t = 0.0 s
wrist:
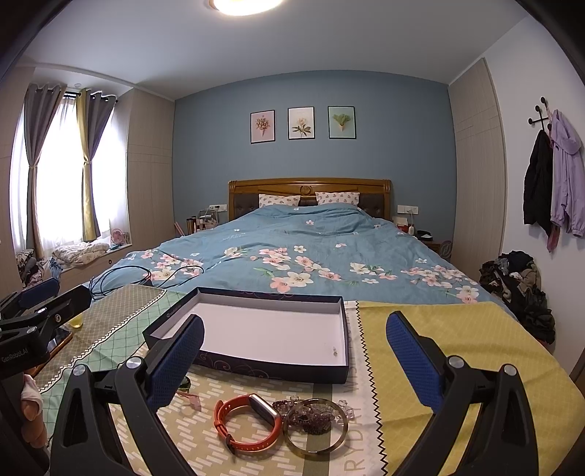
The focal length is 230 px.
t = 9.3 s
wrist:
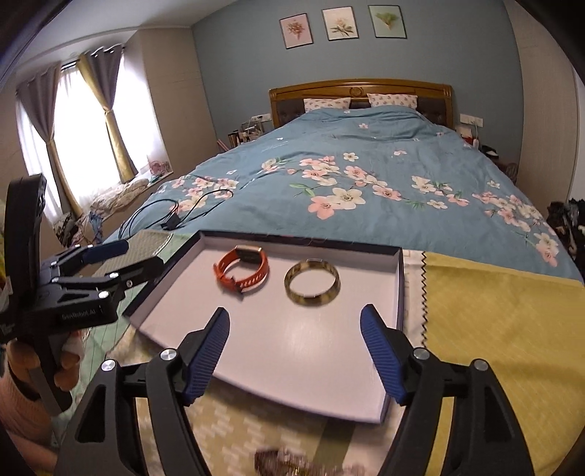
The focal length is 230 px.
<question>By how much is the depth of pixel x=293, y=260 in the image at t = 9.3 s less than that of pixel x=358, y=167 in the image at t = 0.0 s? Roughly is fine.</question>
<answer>194cm</answer>
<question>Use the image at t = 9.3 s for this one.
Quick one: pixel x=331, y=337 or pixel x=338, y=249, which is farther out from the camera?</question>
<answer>pixel x=338, y=249</answer>
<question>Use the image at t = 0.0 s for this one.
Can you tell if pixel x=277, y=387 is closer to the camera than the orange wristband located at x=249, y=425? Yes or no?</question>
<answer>no</answer>
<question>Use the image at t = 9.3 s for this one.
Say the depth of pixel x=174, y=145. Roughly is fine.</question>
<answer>204cm</answer>
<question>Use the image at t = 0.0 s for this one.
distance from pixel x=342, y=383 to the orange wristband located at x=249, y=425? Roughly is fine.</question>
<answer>12cm</answer>
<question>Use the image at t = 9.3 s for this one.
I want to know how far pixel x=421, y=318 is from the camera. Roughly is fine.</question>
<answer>19cm</answer>
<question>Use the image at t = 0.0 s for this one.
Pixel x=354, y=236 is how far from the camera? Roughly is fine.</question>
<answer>140cm</answer>
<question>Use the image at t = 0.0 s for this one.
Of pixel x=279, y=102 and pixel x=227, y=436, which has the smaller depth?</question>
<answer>pixel x=227, y=436</answer>
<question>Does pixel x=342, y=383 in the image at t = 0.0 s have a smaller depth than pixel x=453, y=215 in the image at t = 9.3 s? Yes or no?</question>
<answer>yes</answer>
